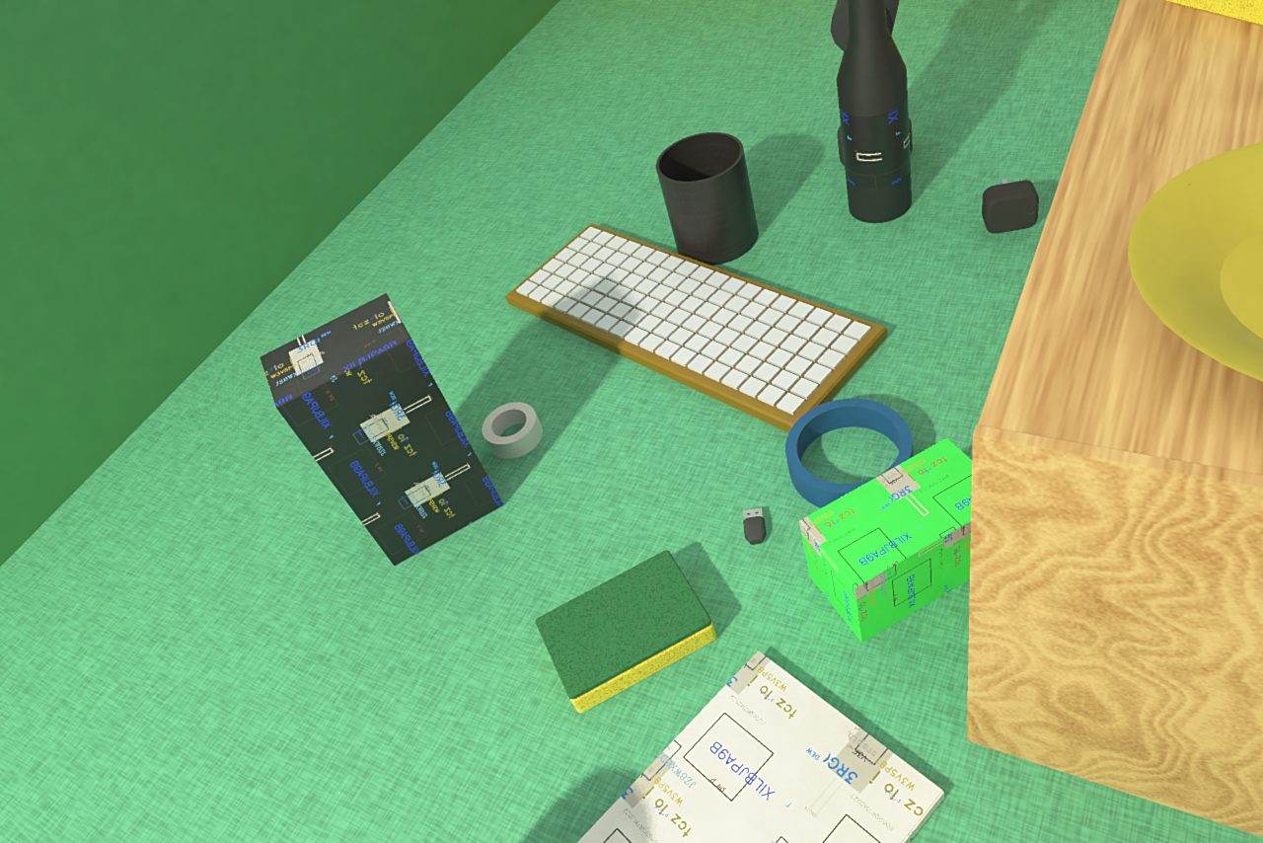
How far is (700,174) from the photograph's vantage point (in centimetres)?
94.7

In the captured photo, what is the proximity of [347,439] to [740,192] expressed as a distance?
0.434 m

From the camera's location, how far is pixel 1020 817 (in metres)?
0.531

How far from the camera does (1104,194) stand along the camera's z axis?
1.463ft

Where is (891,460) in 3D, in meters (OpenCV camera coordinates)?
(0.197, 0.029, 0.719)

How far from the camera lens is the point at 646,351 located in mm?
848

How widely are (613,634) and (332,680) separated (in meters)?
0.225

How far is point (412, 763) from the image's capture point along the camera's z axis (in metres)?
0.646

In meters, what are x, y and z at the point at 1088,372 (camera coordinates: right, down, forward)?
(0.182, -0.019, 0.378)

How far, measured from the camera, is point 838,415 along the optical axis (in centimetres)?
74.1

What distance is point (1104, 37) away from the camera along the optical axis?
3.385ft

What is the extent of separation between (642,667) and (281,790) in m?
0.266

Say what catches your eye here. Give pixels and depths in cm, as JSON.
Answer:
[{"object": "box", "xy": [894, 540], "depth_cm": 59.3}]

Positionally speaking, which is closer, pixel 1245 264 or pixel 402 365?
pixel 1245 264

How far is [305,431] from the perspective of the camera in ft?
2.150

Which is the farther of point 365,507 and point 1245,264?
point 365,507

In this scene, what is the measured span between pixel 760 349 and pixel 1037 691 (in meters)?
0.390

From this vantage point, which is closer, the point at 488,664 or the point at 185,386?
the point at 488,664
